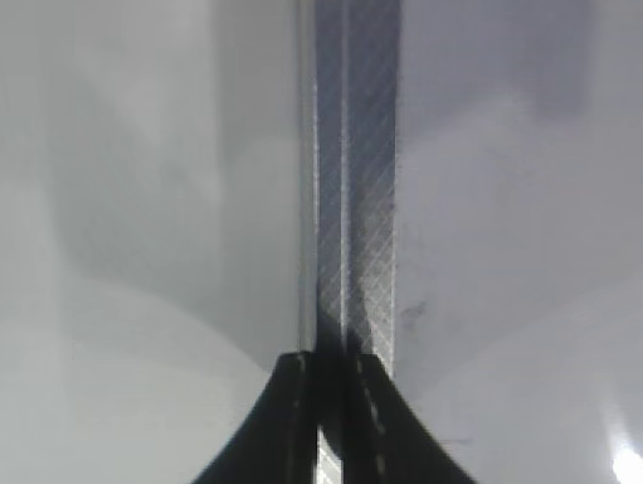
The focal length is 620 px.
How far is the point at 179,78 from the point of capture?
0.396 ft

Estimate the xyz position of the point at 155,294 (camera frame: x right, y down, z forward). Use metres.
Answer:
(-0.035, 0.011, 0.130)

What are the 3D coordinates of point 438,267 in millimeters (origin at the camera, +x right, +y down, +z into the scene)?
(26, 6, 136)

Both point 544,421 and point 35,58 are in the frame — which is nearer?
point 35,58

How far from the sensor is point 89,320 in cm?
12.9

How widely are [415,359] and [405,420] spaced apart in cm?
4.9

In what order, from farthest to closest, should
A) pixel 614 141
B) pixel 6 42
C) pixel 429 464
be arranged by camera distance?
pixel 614 141 > pixel 6 42 > pixel 429 464

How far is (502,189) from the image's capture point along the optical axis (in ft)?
0.44

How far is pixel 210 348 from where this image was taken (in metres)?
0.14

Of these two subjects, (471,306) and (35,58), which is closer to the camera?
(35,58)

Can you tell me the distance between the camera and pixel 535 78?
0.13 meters

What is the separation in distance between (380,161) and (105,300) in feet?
0.21

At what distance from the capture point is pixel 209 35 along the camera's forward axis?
12.1cm

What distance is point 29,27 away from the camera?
0.11 metres

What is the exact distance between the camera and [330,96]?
12.3cm

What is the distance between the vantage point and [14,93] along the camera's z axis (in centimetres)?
11.6

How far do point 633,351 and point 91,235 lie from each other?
0.12 m

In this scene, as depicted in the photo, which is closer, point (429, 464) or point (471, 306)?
point (429, 464)

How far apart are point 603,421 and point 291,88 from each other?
0.11 m

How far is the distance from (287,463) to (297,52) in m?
0.08

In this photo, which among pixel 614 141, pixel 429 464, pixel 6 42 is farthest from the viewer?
pixel 614 141

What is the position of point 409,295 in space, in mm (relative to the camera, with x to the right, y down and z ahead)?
(19, 12, 136)
